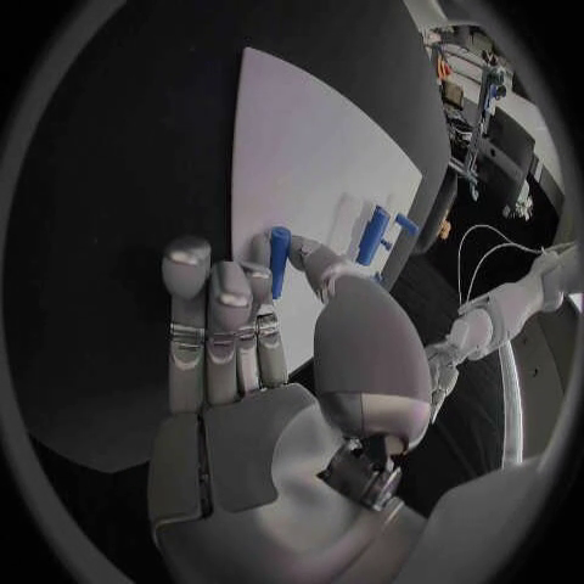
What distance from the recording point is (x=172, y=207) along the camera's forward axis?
0.078 m

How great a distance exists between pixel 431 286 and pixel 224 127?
2577 millimetres

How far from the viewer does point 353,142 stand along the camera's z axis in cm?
12.0

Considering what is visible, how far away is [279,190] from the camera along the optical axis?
0.359 ft

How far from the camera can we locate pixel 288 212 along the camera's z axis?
12.4 centimetres

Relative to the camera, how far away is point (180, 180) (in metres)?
0.074

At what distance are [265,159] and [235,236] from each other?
0.046m

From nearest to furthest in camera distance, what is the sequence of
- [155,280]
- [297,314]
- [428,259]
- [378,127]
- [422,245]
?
1. [155,280]
2. [378,127]
3. [297,314]
4. [422,245]
5. [428,259]

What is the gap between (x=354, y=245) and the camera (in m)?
0.212

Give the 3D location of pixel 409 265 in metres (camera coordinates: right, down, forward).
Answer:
(1.632, -0.270, 1.819)

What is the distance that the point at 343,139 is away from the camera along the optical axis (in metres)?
0.113

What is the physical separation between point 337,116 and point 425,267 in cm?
283.1

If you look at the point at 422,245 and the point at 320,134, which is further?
the point at 422,245

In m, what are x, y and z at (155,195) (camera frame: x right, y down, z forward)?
(-0.075, -0.044, 0.069)

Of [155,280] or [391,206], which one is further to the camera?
[391,206]

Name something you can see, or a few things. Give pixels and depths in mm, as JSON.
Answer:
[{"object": "small blue peg", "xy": [279, 258], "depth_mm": 126}]

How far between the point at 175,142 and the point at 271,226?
0.081 m

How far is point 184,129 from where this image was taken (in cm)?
6.0
